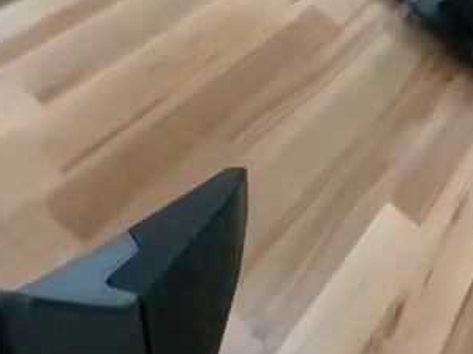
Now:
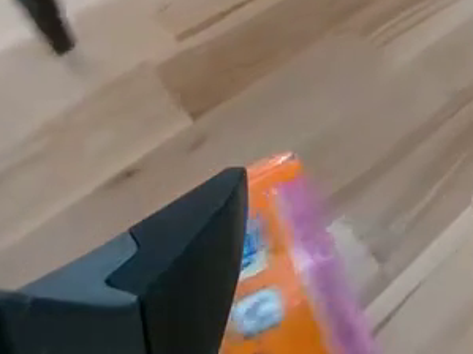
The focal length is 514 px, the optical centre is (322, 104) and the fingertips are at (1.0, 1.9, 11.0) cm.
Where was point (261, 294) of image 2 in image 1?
out of view
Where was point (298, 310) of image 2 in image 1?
out of view
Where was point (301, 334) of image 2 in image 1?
out of view
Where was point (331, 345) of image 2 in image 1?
out of view
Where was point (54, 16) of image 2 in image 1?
out of view
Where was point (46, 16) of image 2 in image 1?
out of view
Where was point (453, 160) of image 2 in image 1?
[316, 238]
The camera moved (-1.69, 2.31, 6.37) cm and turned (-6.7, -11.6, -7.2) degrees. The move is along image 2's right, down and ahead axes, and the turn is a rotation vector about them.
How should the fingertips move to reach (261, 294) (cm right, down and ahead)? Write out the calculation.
Same point in image 1: out of view, so can't triangulate
Depth ~ 13.6 cm
Right of the camera = (x - centre x) * depth / focal length = (261 - 322) * 13.6 / 514 = -1.6 cm
Down from the camera = (y - centre y) * depth / focal length = (294 - 104) * 13.6 / 514 = 5.0 cm
Offset = (right, down, depth) - fingertips = (-1.6, 5.0, 13.6) - (1.0, 1.9, 11.0) = (-2.6, 3.1, 2.6) cm
Between the fingers? no
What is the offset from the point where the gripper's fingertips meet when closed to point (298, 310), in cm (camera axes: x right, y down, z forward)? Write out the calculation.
Same point in image 1: out of view, so can't triangulate
Depth ~ 13.6 cm
Right of the camera = (x - centre x) * depth / focal length = (298 - 322) * 13.6 / 514 = -0.6 cm
Down from the camera = (y - centre y) * depth / focal length = (310 - 104) * 13.6 / 514 = 5.5 cm
Offset = (right, down, depth) - fingertips = (-0.6, 5.5, 13.6) - (1.0, 1.9, 11.0) = (-1.6, 3.6, 2.6) cm
Between the fingers? no
